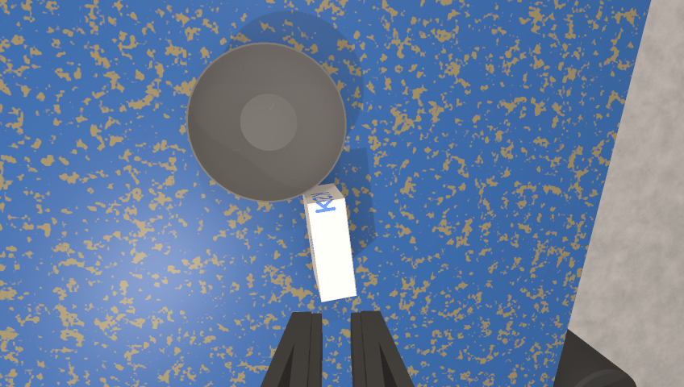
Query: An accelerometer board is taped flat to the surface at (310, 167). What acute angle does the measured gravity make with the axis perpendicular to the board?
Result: 55°
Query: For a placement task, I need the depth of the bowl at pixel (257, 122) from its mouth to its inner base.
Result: 4.5 cm
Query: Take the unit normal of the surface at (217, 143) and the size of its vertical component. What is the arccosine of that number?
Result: 51°
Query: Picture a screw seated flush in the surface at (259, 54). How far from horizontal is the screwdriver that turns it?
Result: 29°
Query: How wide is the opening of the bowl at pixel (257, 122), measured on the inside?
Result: 11.1 cm
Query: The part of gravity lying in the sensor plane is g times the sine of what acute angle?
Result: 15°
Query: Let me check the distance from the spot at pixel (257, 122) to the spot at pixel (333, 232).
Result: 11.1 cm
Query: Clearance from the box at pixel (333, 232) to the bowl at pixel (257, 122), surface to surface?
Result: 0.5 cm
